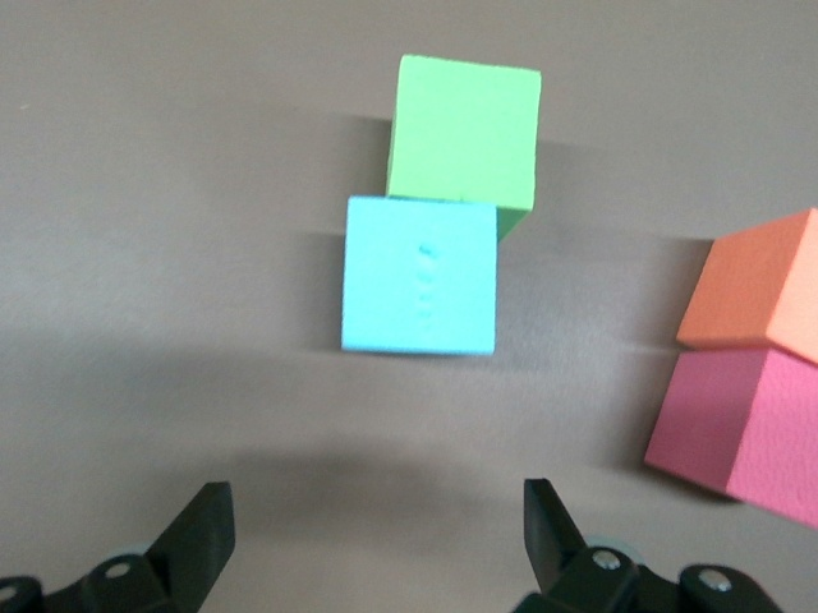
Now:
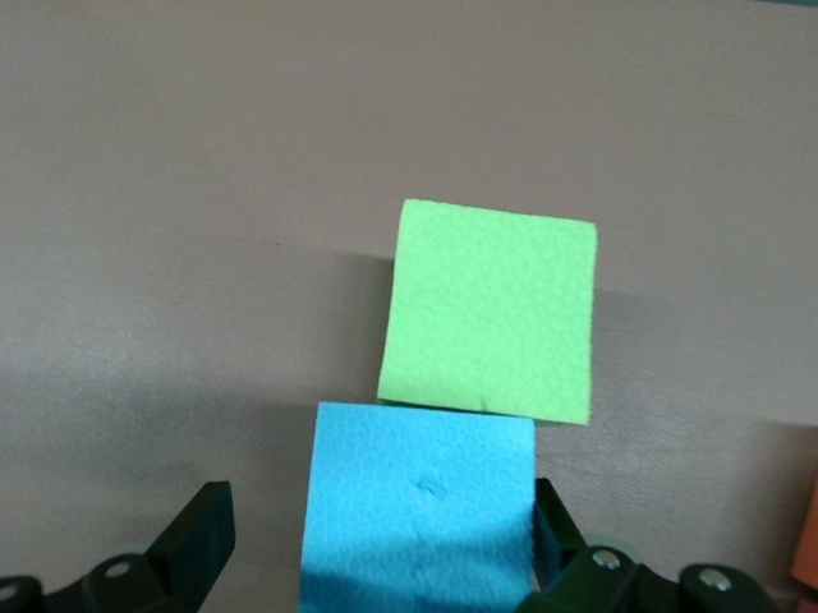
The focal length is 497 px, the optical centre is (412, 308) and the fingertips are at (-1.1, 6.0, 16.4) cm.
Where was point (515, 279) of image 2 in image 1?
[483, 112]
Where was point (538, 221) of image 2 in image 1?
[499, 70]
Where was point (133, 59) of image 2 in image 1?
out of view
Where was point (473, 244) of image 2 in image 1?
[452, 88]
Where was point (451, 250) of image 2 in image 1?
[437, 93]
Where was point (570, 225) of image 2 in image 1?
[522, 73]
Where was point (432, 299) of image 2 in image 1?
[425, 127]
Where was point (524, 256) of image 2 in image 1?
[489, 95]
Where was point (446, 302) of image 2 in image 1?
[434, 129]
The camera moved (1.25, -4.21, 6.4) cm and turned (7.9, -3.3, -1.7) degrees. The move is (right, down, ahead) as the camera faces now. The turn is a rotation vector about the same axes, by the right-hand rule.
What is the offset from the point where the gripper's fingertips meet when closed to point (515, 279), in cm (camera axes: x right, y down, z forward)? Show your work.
Match in image 1: (483, 112)
Lens distortion: small
Without the rotation = (483, 112) rotated by (-7.9, 3.3, 1.7) degrees = (513, 189)
Parallax in y = 189 − 279 = -90 px
Pixels from centre = 189 − 308 = -119 px
Depth = (focal length × move down − pixels from centre × move ahead) ÷ parallax = (497 × (-4.21) − (-119) × 6.4) ÷ (-90) = (-2092.37 − (-761.6)) ÷ (-90) = -1330.77 ÷ (-90) = 14.8 cm
Right of the camera = (x − centre x) × depth ÷ focal length = (515 − 412) × 14.8 ÷ 497 = 3.1 cm
Down from the camera = (y − centre y) × depth ÷ focal length = (279 − 308) × 14.8 ÷ 497 = -0.9 cm
From the fingertips = (right, down, depth) − fingertips = (3.1, -0.9, 14.8) − (-1.1, 6.0, 16.4) = (4.2, -6.9, -1.6) cm
Is that point where the fingertips would close? no
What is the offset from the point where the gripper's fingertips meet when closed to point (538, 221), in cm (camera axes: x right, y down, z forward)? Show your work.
Match in image 1: (499, 70)
Lens distortion: small
Without the rotation = (499, 70) rotated by (-7.9, 3.3, 1.7) degrees = (529, 150)
Parallax in y = 150 − 221 = -71 px
Pixels from centre = 150 − 308 = -158 px
Depth = (focal length × move down − pixels from centre × move ahead) ÷ parallax = (497 × (-4.21) − (-158) × 6.4) ÷ (-71) = (-2092.37 − (-1011.2)) ÷ (-71) = -1081.17 ÷ (-71) = 15.2 cm
Right of the camera = (x − centre x) × depth ÷ focal length = (538 − 412) × 15.2 ÷ 497 = 3.9 cm
Down from the camera = (y − centre y) × depth ÷ focal length = (221 − 308) × 15.2 ÷ 497 = -2.7 cm
From the fingertips = (right, down, depth) − fingertips = (3.9, -2.7, 15.2) − (-1.1, 6.0, 16.4) = (5.0, -8.7, -1.2) cm
Is that point where the fingertips would close? no
